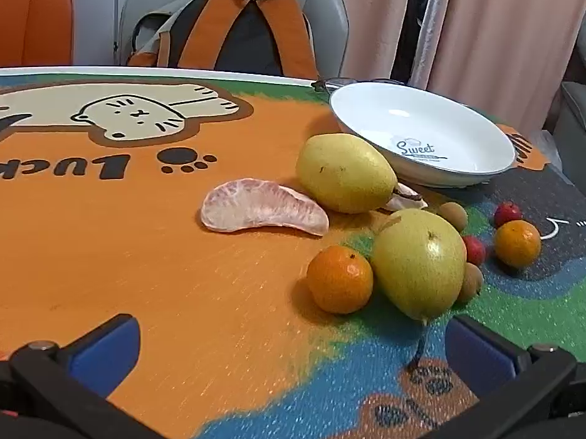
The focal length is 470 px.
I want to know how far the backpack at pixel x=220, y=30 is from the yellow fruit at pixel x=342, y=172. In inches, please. 23.2in or so.
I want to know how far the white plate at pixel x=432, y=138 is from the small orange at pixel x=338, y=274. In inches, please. 11.9in or so.
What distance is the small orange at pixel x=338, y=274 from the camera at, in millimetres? Depth: 275mm.
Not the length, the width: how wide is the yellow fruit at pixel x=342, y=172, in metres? About 0.077m across.
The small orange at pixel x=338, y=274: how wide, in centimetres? 3.9cm, roughly.
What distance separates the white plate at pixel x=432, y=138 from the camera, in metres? I'd say 0.518m.
